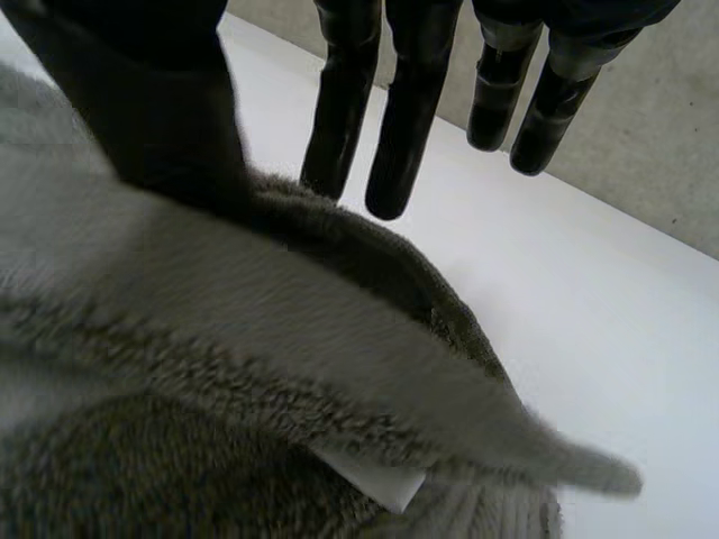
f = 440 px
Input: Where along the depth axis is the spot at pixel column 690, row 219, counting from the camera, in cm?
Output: About 53.4 centimeters.
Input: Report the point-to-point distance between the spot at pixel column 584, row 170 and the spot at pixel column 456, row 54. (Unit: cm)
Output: About 23.4 centimeters.
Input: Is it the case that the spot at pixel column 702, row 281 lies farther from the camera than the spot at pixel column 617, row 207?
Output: No.
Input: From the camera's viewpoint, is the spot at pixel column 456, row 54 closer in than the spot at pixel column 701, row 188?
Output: No.
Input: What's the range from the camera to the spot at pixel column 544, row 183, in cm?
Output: About 56.1 centimeters.
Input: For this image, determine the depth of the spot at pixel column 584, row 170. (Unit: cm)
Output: About 57.5 centimeters.
